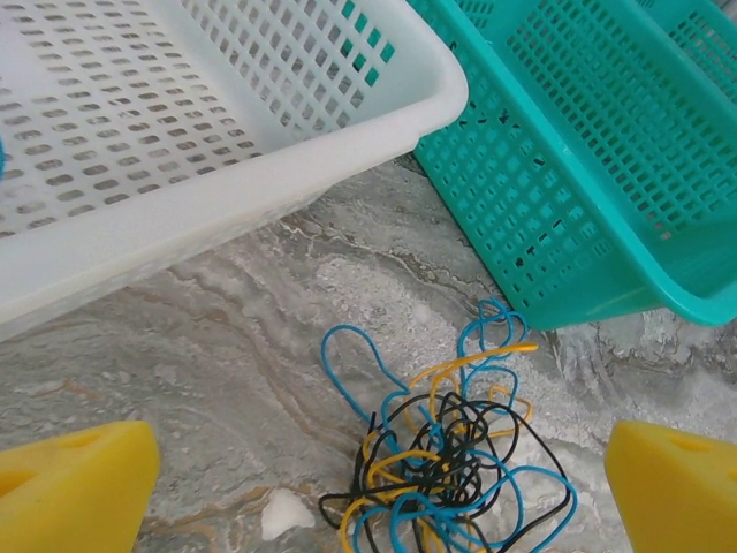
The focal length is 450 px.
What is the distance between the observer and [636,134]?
393mm

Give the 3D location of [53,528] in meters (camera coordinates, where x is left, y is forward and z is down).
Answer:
(0.048, 0.066, 0.037)

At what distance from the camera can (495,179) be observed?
25.7 centimetres

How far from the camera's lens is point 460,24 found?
0.745ft

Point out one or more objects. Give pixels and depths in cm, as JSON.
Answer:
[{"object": "teal basket", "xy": [553, 196], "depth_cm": 22.5}, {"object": "white basket", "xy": [232, 172], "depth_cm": 12.2}]

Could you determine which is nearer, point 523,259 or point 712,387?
point 523,259

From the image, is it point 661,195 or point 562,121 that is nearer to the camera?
point 661,195

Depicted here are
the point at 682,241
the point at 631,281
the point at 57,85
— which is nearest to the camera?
the point at 631,281

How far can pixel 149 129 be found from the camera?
238mm

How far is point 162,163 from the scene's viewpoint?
0.759 ft

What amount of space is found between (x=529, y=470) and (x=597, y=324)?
0.13 meters

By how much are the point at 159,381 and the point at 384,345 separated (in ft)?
0.36

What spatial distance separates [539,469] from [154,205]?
22.8 centimetres

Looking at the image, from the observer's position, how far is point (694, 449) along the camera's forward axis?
7.5cm

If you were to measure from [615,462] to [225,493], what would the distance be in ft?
0.48

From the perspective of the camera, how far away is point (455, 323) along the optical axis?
0.881 feet

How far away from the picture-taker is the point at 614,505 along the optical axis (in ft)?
0.82

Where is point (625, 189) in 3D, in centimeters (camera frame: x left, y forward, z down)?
(-22.8, 40.7, -8.0)
